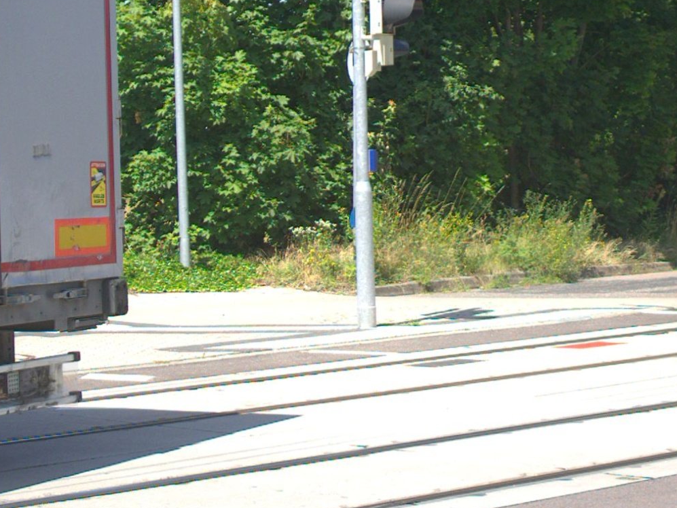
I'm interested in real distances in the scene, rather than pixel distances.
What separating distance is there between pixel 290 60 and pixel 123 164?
54.6ft

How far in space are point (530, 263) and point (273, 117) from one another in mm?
3796

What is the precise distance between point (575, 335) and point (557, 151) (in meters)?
11.6

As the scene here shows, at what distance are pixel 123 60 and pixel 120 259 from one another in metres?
1.05

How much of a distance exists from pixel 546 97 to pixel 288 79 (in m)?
4.48

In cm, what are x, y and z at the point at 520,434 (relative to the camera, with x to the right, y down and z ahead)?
(106, 104, 1364)

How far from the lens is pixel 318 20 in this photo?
2894 centimetres

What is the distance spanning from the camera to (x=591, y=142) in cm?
3254

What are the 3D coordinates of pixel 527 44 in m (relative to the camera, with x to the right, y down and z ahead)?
(2.48, -2.73, 30.58)

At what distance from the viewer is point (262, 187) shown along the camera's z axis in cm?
2814

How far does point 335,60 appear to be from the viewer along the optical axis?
94.4ft

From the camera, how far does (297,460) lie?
42.1ft

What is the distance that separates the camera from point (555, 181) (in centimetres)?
3241

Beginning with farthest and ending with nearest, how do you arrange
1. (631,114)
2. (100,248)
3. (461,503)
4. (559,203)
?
(631,114) > (559,203) > (100,248) > (461,503)

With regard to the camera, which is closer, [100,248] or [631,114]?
[100,248]

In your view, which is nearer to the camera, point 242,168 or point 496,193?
point 242,168

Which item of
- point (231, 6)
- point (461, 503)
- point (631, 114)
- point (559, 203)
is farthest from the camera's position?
point (631, 114)

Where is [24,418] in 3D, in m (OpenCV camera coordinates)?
(-1.60, 0.83, 11.77)

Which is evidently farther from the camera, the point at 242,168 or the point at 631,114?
the point at 631,114

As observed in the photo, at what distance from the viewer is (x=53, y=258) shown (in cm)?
1148

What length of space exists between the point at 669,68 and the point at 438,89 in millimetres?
4622

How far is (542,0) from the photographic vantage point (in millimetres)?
31178

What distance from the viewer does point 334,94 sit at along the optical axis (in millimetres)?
28837
